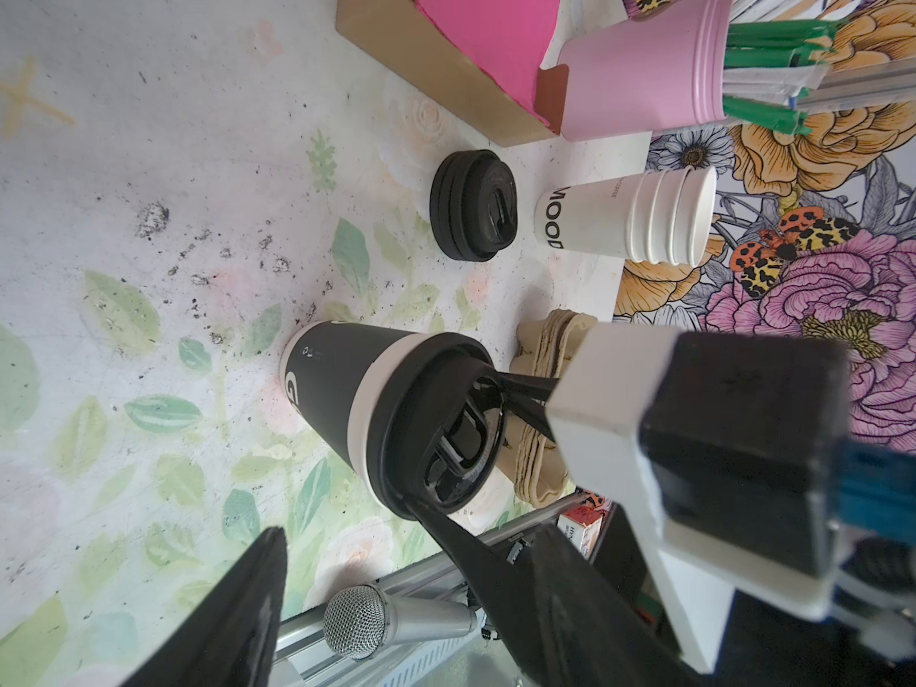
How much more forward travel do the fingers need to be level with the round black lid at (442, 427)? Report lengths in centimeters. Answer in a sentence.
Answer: Measured along the approach axis, the fingertips are short of the round black lid at (442, 427) by 6.7 centimeters.
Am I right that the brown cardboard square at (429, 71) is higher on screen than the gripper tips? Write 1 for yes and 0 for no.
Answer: 1.
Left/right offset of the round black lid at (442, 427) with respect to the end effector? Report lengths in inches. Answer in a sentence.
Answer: With respect to the gripper tips, the lateral displacement of the round black lid at (442, 427) is 0.5 inches to the right.
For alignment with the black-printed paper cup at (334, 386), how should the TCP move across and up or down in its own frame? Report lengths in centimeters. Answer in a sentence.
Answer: Aligning the claw with the black-printed paper cup at (334, 386) in the gripper's own frame takes 4.1 centimeters to the left and 2.3 centimeters down.
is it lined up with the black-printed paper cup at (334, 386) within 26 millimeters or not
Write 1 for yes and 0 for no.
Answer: 0
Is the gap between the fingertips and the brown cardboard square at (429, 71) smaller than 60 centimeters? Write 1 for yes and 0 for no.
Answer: 1
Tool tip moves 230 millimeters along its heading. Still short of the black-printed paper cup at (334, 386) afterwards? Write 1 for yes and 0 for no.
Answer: 0
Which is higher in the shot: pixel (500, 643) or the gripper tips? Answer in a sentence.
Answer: In the shot, the gripper tips appear higher than pixel (500, 643).
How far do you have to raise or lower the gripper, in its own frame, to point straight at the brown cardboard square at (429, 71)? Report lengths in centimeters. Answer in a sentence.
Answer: The TCP, moving up or down in the end effector's frame to center on the brown cardboard square at (429, 71), needs to go 11.9 centimeters up.
